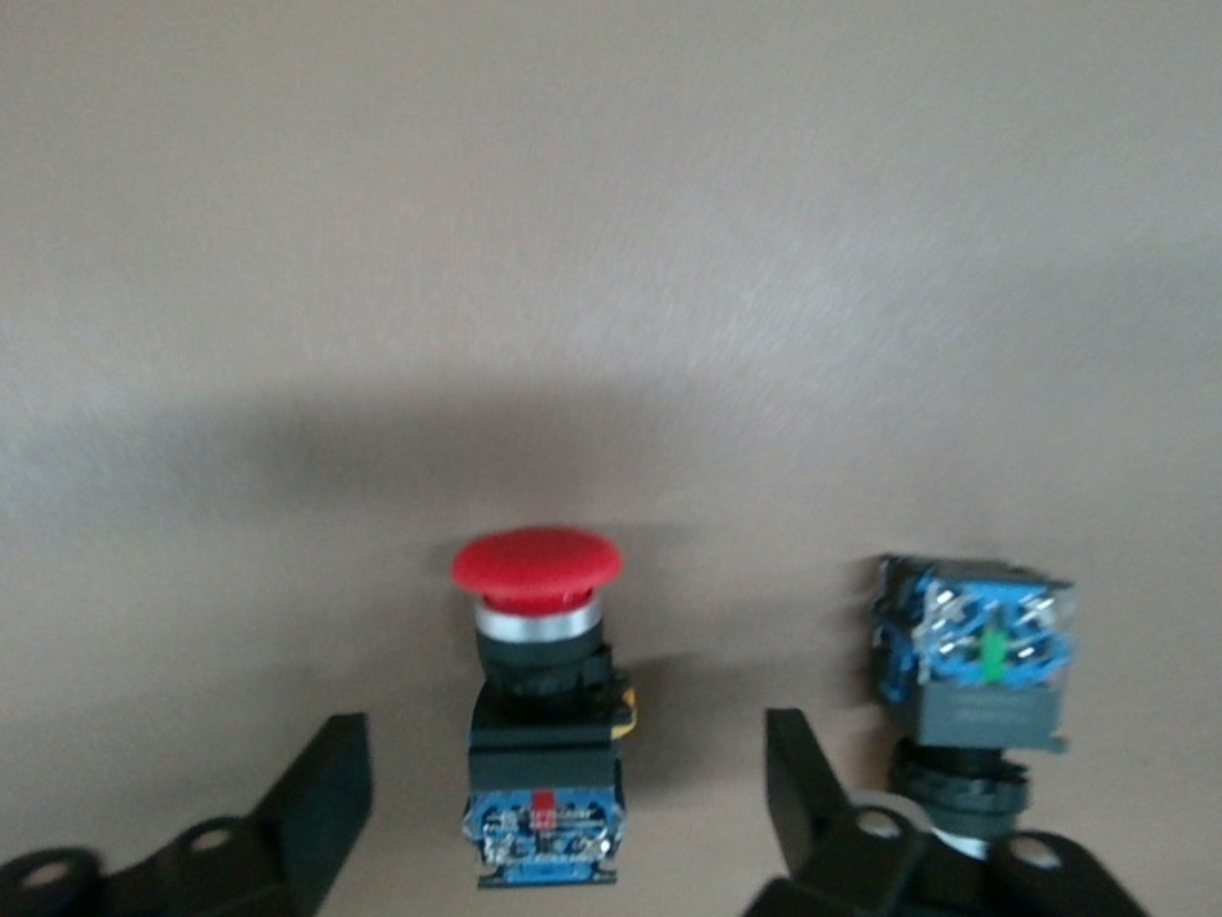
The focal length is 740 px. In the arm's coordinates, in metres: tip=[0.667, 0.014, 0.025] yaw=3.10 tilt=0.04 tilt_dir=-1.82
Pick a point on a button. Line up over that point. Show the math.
Button: at (539, 711)
Where the gripper would land: (566, 730)
Offset right in the image ~ -0.005 m
Offset up in the image ~ 0.004 m
Image right, in the arm's axes = (cos(yaw), sin(yaw)) = (cos(3.10), sin(3.10)) = (-0.999, 0.042)
Image up, in the arm's axes = (-sin(yaw), cos(yaw)) = (-0.042, -0.999)
Move = offset right * image right + offset up * image up = -0.005 * (-0.999, 0.042) + 0.004 * (-0.042, -0.999) = (0.005, -0.004) m
Target = tip + move = (0.667, 0.014) + (0.005, -0.004) = (0.672, 0.010) m
Distance to move = sqrt(0.005**2 + (-0.004)**2) = 0.006 m
Lined up to begin with (within 0.02 m)? 0.006 < 0.02, so yes
